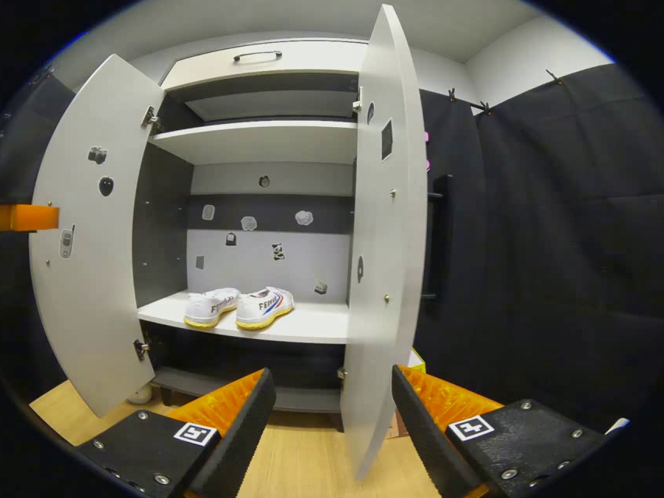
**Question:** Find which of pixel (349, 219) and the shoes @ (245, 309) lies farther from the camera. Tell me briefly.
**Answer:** pixel (349, 219)

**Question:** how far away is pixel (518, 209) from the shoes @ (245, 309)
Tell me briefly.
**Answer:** Straight line: 44.0 inches.

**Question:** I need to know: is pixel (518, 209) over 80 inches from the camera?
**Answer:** no

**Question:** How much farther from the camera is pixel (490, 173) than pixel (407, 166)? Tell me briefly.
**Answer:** Estimated 32.8 inches.

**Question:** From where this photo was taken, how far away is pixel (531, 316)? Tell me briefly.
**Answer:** Approximately 27.7 inches.

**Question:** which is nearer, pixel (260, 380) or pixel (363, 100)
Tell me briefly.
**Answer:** It looks like pixel (260, 380) is nearer.

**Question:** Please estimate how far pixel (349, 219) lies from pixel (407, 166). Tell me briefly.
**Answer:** Close to 21.6 inches.

